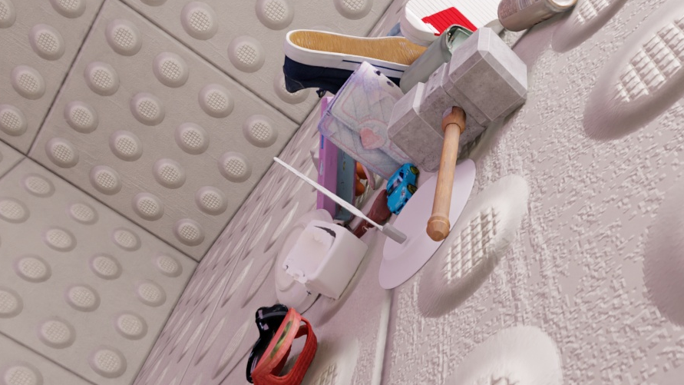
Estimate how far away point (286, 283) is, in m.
1.146
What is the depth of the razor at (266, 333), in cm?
109.5
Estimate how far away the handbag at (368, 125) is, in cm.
105.4
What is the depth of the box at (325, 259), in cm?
102.3
